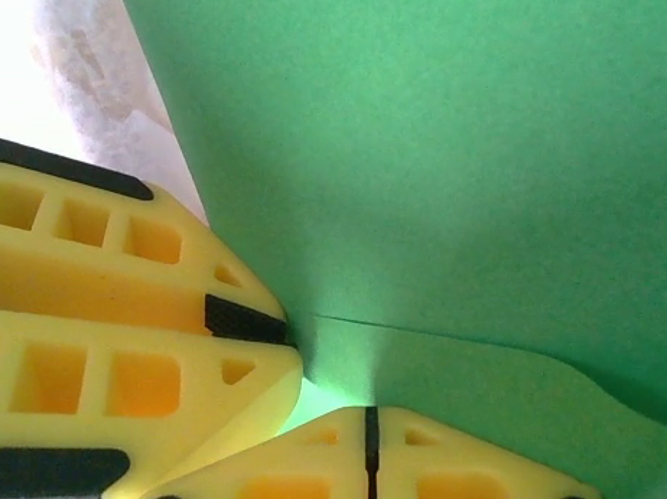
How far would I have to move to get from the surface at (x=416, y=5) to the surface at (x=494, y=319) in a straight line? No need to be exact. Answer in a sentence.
I get 4 cm.
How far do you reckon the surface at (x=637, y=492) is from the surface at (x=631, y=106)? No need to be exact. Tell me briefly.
Estimated: 4 cm.
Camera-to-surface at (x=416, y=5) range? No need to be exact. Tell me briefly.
Roughly 6 cm from the viewpoint.
